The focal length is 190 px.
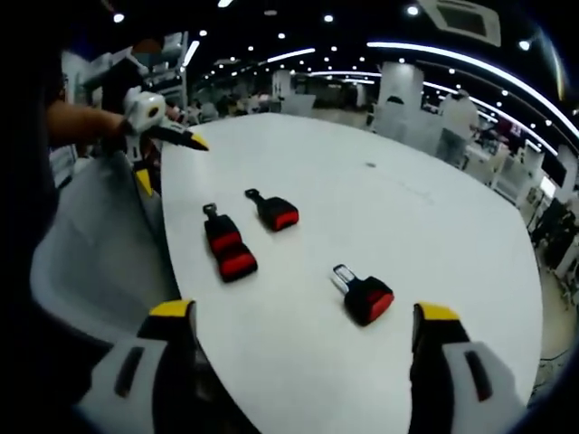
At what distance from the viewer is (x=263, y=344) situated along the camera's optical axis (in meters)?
0.175

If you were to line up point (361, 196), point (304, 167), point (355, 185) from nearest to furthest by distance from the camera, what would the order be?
point (361, 196) → point (355, 185) → point (304, 167)

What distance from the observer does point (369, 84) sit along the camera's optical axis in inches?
154.70

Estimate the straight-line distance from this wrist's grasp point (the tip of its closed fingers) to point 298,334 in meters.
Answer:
0.086

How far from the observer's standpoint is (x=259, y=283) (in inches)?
9.45

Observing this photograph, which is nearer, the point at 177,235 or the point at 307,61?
the point at 177,235

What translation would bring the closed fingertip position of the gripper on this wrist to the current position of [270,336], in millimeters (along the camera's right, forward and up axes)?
(-31, 57, -63)

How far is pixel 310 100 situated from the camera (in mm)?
1511

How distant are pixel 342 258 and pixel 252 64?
20.963ft

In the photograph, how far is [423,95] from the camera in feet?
10.424

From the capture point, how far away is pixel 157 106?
22.5 cm

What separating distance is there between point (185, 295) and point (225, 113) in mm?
5641

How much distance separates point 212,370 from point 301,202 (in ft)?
1.088

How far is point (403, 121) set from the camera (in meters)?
1.026

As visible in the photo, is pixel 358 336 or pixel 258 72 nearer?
pixel 358 336

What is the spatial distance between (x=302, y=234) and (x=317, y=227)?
3.2cm

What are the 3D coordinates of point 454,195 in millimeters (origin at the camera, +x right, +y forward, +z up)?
(521, 462, 88)

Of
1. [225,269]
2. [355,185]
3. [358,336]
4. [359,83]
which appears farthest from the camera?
[359,83]

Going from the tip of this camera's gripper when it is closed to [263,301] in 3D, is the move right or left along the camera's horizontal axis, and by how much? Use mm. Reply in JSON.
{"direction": "left", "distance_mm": 42}

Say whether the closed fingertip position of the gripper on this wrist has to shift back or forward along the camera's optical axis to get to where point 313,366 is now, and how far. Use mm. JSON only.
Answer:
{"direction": "forward", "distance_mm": 30}

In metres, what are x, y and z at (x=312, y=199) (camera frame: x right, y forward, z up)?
(0.037, 0.402, 0.049)

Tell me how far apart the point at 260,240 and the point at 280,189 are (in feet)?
0.562

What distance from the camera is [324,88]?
4.462 m

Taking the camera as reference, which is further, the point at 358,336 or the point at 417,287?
the point at 417,287

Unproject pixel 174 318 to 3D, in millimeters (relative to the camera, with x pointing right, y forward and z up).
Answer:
(-60, 73, -48)

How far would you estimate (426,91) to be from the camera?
308.4cm

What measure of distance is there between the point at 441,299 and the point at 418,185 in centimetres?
39.5
